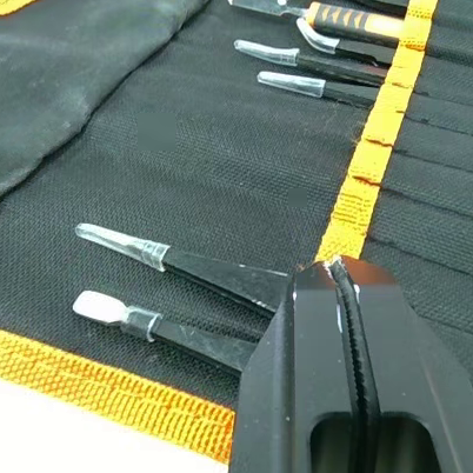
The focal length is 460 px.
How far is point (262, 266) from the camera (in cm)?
11.6
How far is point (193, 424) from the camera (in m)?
0.092
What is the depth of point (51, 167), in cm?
13.2
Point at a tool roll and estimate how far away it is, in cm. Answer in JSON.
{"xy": [98, 100], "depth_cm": 14.8}
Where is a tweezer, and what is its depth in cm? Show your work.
Location: (337, 68)
Edges: (235, 45), (384, 79)
Apparent size = sqrt((384 - 235)^2 + (79 - 45)^2) = 153 px
Physical size: about 5.7 cm
Depth = focal length * physical size / apparent size = 460 * 5.7 / 153 = 17.1 cm
